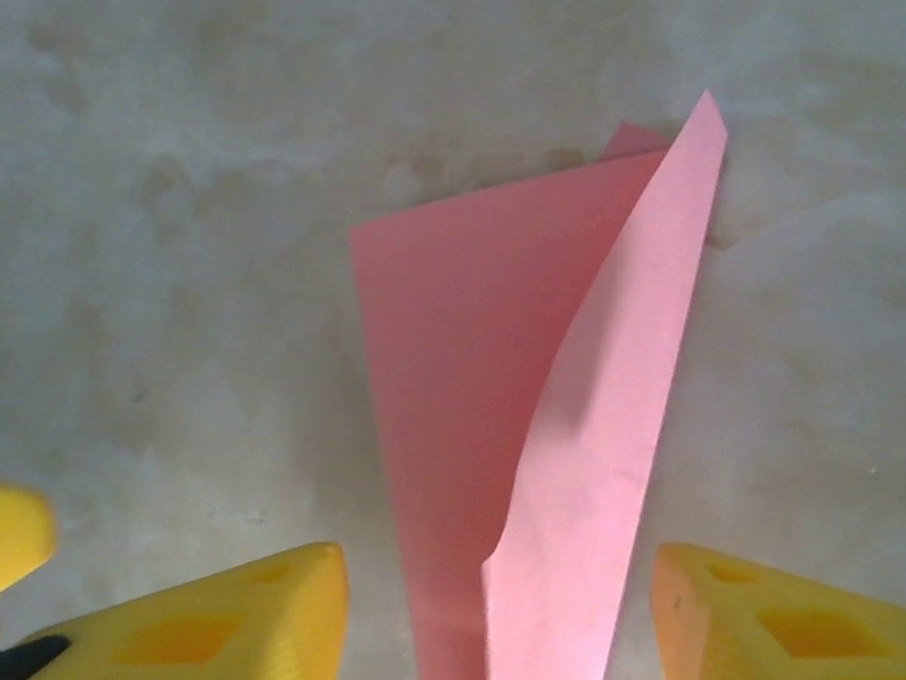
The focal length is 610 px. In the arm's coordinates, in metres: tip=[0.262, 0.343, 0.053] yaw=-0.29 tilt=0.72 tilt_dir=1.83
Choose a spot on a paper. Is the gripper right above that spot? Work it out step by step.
Paper: at (560, 274)
Going straight down, the gripper lands at: (561, 543)
Offset right in the image ≈ -0.002 m
Offset up in the image ≈ 0.057 m
Image right, in the arm's axes = (cos(yaw), sin(yaw)) = (cos(-0.29), sin(-0.29)) = (0.958, -0.286)
Image up, in the arm's axes = (-sin(yaw), cos(yaw)) = (0.286, 0.958)
Move = offset right · image right + offset up · image up = -0.002 · (0.958, -0.286) + 0.057 · (0.286, 0.958) = (0.014, 0.055) m
New position = tip + move = (0.262, 0.343) + (0.014, 0.055) = (0.276, 0.398) m
Distance to move = √(0.014² + 0.055²) = 0.057 m
Lined up (within 0.02 m)? 0.057 ≥ 0.02, so no
